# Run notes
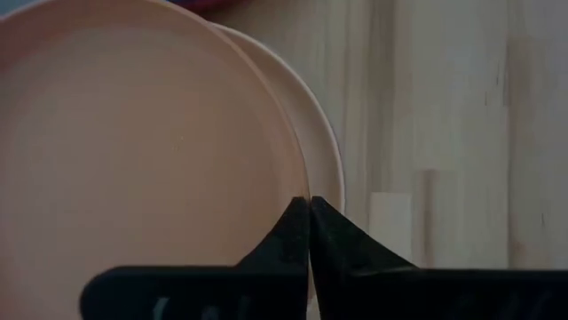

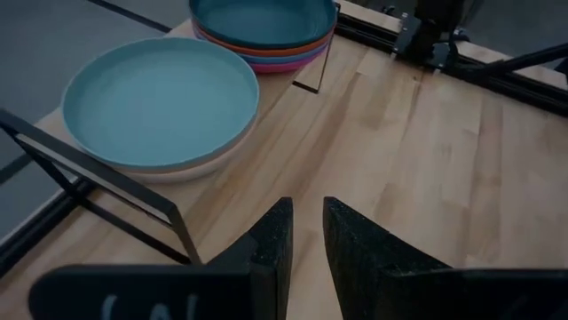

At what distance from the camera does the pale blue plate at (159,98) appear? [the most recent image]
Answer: 30.5 centimetres.
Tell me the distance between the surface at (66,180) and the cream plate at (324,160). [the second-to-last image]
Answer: 12.4 centimetres.
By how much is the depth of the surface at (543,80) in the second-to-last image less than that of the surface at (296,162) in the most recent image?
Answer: 20.0 centimetres.
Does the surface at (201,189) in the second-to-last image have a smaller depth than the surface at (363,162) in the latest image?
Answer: Yes.
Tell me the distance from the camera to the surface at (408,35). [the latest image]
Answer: 68.0 centimetres.
